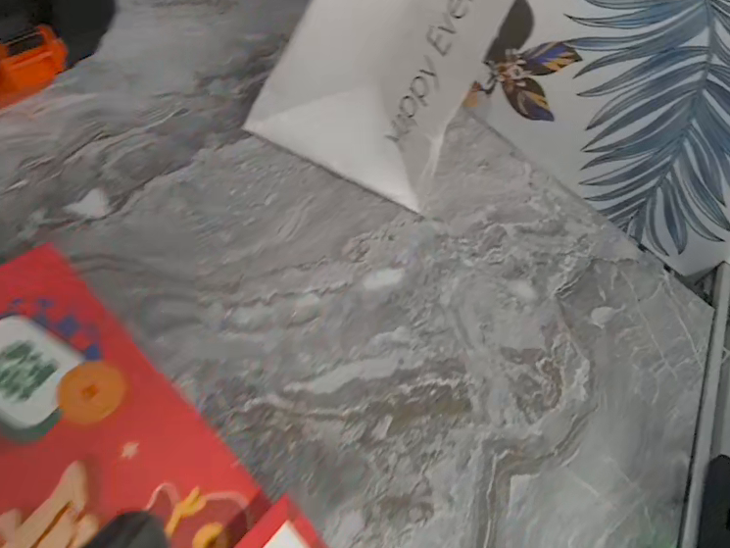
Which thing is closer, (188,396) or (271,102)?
(188,396)

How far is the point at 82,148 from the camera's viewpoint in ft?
1.358

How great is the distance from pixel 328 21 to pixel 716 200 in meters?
0.392

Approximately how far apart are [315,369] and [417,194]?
0.495ft

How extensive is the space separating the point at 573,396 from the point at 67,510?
295 mm

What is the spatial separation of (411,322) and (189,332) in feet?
0.437

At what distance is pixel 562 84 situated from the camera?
0.586 metres

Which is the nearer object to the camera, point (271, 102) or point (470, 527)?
point (470, 527)

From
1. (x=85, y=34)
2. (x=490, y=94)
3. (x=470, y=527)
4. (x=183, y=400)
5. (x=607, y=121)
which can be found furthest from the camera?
(x=490, y=94)

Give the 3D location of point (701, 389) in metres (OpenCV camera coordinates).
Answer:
(0.261, 0.082, 0.490)

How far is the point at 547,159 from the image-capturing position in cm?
64.0

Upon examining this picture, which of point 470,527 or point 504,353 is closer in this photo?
point 470,527

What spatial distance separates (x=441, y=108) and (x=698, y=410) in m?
0.286

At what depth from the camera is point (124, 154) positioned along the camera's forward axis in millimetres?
422

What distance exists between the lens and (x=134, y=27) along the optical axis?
48.2cm

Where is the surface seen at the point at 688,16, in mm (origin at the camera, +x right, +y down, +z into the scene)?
(266, -198, 487)

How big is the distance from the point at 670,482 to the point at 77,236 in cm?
39.0

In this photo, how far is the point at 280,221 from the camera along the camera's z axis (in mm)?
437

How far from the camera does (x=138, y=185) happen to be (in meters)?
0.415

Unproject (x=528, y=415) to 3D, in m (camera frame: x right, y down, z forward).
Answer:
(0.107, 0.082, 0.424)

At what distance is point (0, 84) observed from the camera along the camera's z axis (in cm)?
38.9

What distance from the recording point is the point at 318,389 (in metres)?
0.386

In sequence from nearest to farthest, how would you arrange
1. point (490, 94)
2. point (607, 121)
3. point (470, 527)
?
point (470, 527), point (607, 121), point (490, 94)
